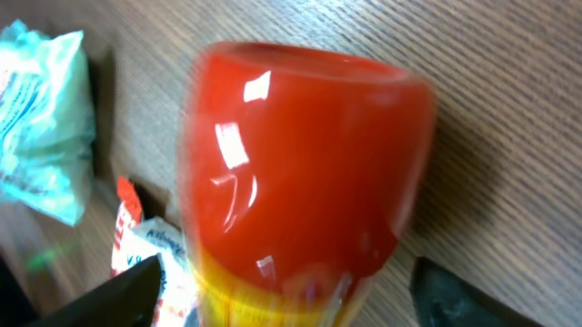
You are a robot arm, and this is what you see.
left-right and up-down from the gripper's centerline to the teal packet at x=47, y=113 (cm) = left by 13.6, up by 2.8
distance from camera to the teal packet at x=47, y=113 (cm) = 16.4
